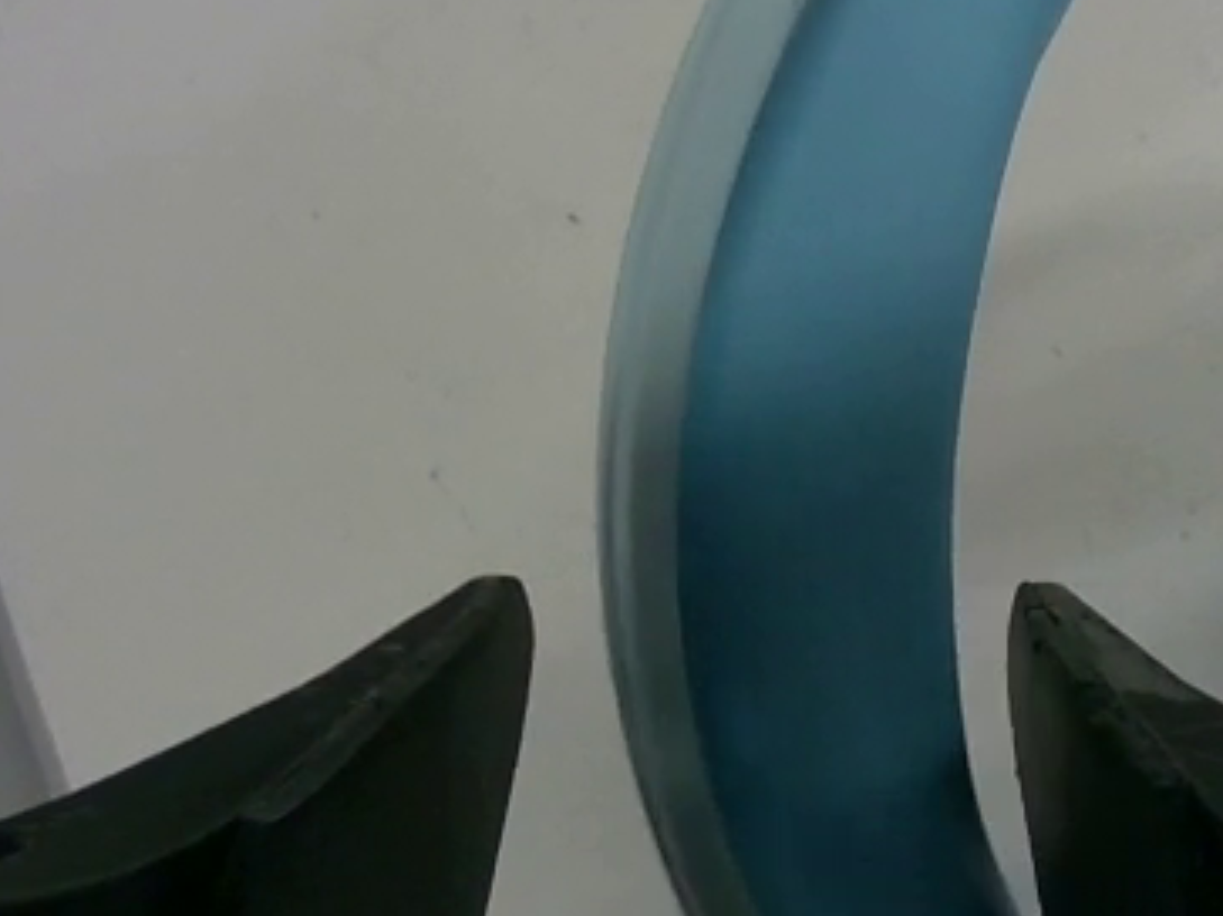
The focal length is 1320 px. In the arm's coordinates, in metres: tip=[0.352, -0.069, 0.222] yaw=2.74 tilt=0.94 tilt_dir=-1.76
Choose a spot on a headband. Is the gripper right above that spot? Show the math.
Headband: pixel (806, 412)
Where the gripper would land: (1022, 544)
Offset right in the picture ≈ 0.017 m, ignoring height (the point only appears left of the landing spot because of the viewpoint)
Offset up in the picture ≈ 0.019 m
Picture right, in the arm's axes = (cos(yaw), sin(yaw)) = (cos(2.74), sin(2.74)) = (-0.920, 0.391)
Picture up, in the arm's axes = (-sin(yaw), cos(yaw)) = (-0.391, -0.920)
Move = offset right × picture right + offset up × picture up = 0.017 × (-0.920, 0.391) + 0.019 × (-0.391, -0.920) = (-0.023, -0.011) m
Target = tip + move = (0.352, -0.069) + (-0.023, -0.011) = (0.329, -0.080) m
Length of the move = √((-0.023)² + (-0.011)²) = 0.025 m
Lined up (within 0.02 m)? 0.025 ≥ 0.02, so no
